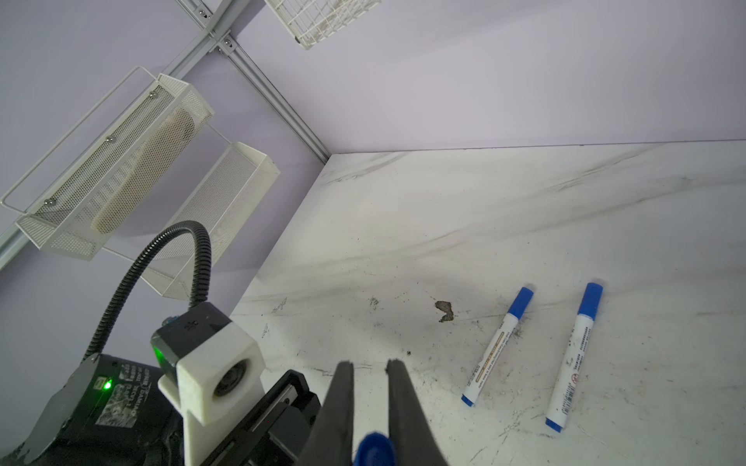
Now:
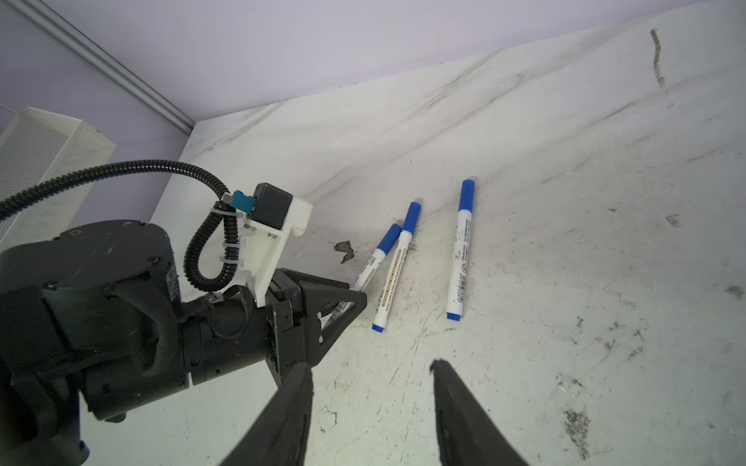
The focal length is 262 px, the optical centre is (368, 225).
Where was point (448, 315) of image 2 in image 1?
[547, 420]
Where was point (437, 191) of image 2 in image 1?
[555, 283]
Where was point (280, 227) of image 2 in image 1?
moved
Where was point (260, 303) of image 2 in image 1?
moved
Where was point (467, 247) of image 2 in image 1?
[583, 357]
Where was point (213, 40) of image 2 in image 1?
[364, 101]
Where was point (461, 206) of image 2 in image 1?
[581, 310]
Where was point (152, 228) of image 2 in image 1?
moved
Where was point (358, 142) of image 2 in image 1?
[474, 208]
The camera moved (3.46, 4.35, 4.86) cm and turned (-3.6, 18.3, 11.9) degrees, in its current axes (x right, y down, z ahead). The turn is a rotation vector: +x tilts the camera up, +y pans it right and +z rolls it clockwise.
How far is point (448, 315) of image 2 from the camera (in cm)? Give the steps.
Match in image 1: (547, 420)
Lens distortion: small, but non-square pixels can throw off triangulation
Depth by eye ≈ 24.5 cm
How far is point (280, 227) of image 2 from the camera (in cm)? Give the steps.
Match in image 1: it moved, so can't triangulate
Depth by eye ≈ 21.0 cm
